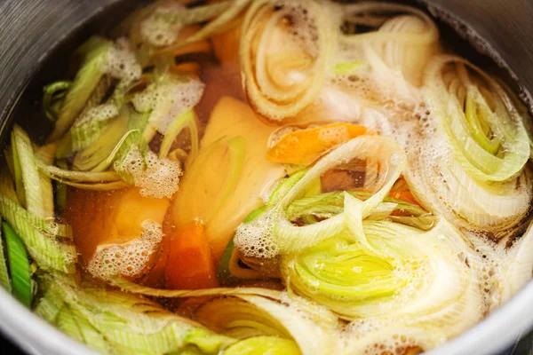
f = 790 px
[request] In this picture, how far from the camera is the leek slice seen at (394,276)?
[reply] Close to 23.0cm.
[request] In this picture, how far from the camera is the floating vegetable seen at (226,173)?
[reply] Close to 25.5cm.
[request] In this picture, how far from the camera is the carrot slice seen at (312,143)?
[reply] Close to 26.0cm.
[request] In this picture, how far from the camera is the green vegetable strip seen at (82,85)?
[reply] Close to 28.0cm.
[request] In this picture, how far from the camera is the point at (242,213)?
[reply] Close to 24.7cm.
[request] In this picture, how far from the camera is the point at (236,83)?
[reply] Close to 28.5cm.
